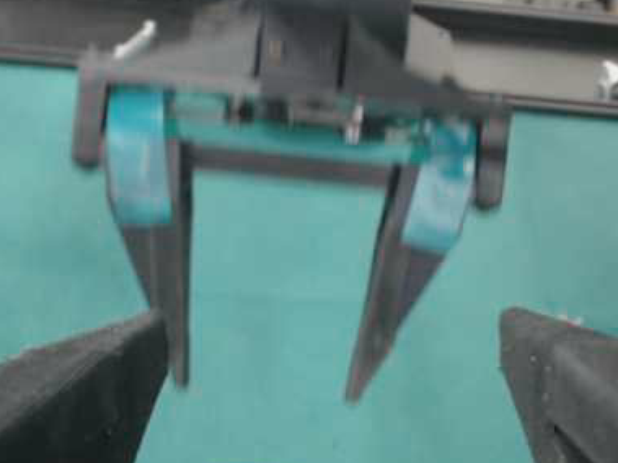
How far does the camera sit from the spot at <149, 25>?
76.9 cm
How far does the camera sit from the spot at <325, 392>?
52.3 cm
How far does the camera sit from the spot at <126, 302>?
55.8 cm
How far does the camera sit from the spot at <61, 62>?
75.1 cm
How far does the camera sit from the spot at <85, 185>?
64.2 cm
